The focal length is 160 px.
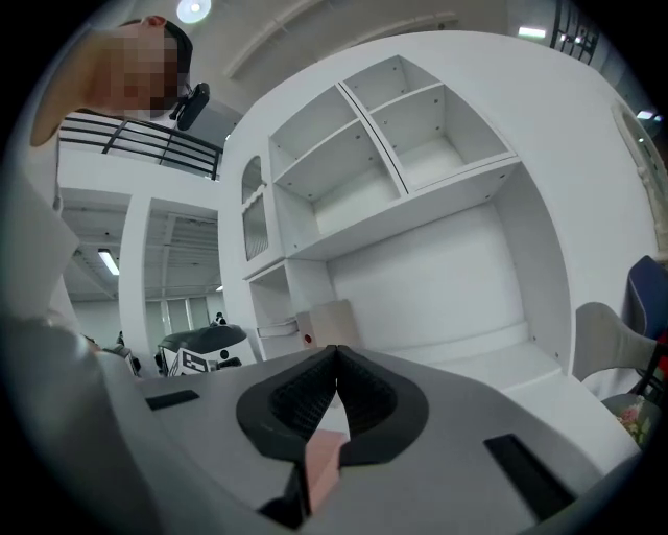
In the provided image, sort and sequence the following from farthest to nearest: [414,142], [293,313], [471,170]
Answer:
[293,313], [414,142], [471,170]

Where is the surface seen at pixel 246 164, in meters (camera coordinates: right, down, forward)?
(-0.477, -0.547, 0.677)

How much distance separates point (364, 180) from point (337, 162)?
0.475 feet

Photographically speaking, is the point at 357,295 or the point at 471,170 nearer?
the point at 471,170

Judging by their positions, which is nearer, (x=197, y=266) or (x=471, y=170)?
(x=471, y=170)

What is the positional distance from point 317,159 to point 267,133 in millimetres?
1086

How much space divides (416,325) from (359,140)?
0.686 metres

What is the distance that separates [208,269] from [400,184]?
15.215ft

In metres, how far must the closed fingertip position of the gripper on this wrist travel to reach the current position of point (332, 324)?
0.427

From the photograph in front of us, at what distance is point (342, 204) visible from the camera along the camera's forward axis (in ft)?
2.209

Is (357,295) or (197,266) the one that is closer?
(357,295)

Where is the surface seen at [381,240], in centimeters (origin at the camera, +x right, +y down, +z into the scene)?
(17.4, -10.5, 59.5)

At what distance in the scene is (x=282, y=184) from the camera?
577mm

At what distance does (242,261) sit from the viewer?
25.00 inches

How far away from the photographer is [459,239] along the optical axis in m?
0.449

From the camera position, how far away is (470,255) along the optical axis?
430 mm

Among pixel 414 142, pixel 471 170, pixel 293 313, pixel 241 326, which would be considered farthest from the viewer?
pixel 241 326

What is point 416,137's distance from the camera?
45.1cm

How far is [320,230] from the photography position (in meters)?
0.733

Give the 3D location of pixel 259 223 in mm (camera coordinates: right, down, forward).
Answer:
(-311, -179, 580)

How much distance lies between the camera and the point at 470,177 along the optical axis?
9.60 inches

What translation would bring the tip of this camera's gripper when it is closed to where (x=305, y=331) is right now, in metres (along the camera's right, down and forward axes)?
(-0.087, 0.137, 0.337)

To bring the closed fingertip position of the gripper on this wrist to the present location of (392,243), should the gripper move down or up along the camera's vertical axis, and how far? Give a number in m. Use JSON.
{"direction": "up", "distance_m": 0.143}

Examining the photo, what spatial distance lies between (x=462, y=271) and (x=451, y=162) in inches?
15.77

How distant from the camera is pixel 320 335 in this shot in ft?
1.457

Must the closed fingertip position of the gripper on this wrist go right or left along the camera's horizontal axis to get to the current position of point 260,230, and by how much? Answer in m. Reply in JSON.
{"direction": "left", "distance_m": 0.294}

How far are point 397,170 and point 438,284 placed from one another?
15.35 inches
